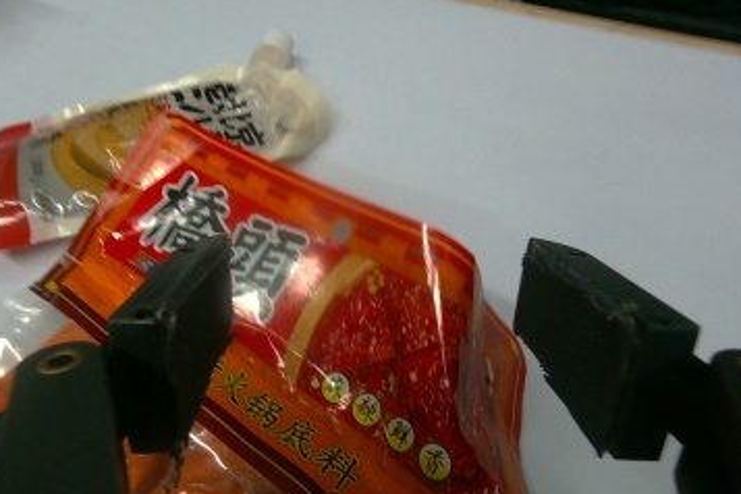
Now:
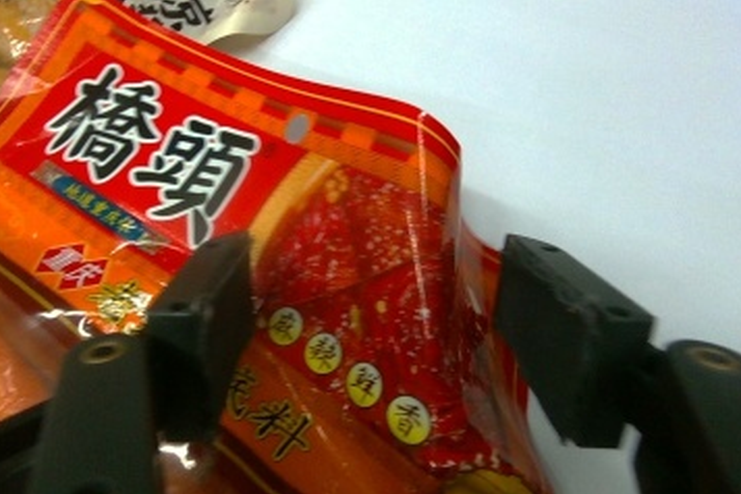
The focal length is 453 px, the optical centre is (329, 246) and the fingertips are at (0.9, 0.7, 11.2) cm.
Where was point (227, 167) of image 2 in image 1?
[284, 258]
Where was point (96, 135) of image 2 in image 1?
[178, 230]
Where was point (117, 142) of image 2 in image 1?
[195, 235]
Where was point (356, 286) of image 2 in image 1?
[393, 360]
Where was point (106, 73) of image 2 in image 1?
[186, 180]
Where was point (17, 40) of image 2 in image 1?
[116, 158]
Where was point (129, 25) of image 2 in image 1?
[203, 142]
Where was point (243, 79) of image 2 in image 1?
[294, 187]
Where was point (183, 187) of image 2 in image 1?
[250, 274]
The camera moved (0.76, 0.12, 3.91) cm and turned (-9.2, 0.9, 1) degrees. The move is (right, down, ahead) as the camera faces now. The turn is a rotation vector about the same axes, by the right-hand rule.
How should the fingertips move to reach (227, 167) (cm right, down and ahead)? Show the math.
In image 1: (284, 258)
Lens distortion: small
Corrected for the turn = (284, 258) rotated by (9.2, -0.9, -1) degrees = (276, 186)
Disparity in x = 276 - 227 = 49 px
Pixels from centre = 276 - 329 = -53 px
Depth = (focal length * move right - pixels from centre * move ahead) / disparity = (453 * 0.76 - (-53) * 3.91) / 49 = (344.28 - (-207.23)) / 49 = 551.51 / 49 = 11.3 cm
Right of the camera = (x - centre x) * depth / focal length = (227 - 329) * 11.3 / 453 = -2.5 cm
Down from the camera = (y - centre y) * depth / focal length = (167 - 246) * 11.3 / 453 = -2.0 cm
From the fingertips = (right, down, depth) - fingertips = (-2.5, -2.0, 11.3) - (0.9, 0.7, 11.2) = (-3.4, -2.7, 0.1) cm
Would the fingertips close on that exact spot? no
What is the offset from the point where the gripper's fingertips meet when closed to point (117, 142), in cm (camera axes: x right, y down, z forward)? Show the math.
In image 1: (195, 235)
Lens distortion: small
Corrected for the turn = (195, 235) rotated by (9.2, -0.9, -1) degrees = (184, 164)
Disparity in x = 184 - 117 = 67 px
Pixels from centre = 184 - 329 = -145 px
Depth = (focal length * move right - pixels from centre * move ahead) / disparity = (453 * 0.76 - (-145) * 3.91) / 67 = (344.28 - (-566.95)) / 67 = 911.23 / 67 = 13.6 cm
Right of the camera = (x - centre x) * depth / focal length = (117 - 329) * 13.6 / 453 = -6.4 cm
Down from the camera = (y - centre y) * depth / focal length = (142 - 246) * 13.6 / 453 = -3.1 cm
From the fingertips = (right, down, depth) - fingertips = (-6.4, -3.1, 13.6) - (0.9, 0.7, 11.2) = (-7.3, -3.8, 2.4) cm
Would the fingertips close on that exact spot? no
